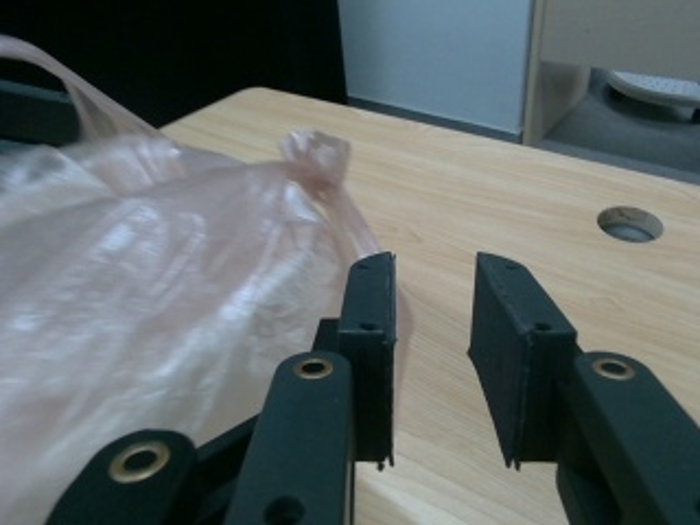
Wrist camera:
### how far away is pixel (611,47) from the camera in this shot
I need it in inches.
50.5

### How far apart, point to point, are pixel (534,156) and pixel (412,342), in inches?
10.5

### So how far away from us is pixel (600,206) in this picture, in inches?
15.3

### What's the camera depth reading for pixel (410,66), in inches?
66.4

### Distance to pixel (534,156) exceeds distance to pixel (412,342) by how much, in inches?
6.2

### Which is closer to where the photo was taken from, pixel (530,138) or pixel (440,502)?
pixel (440,502)

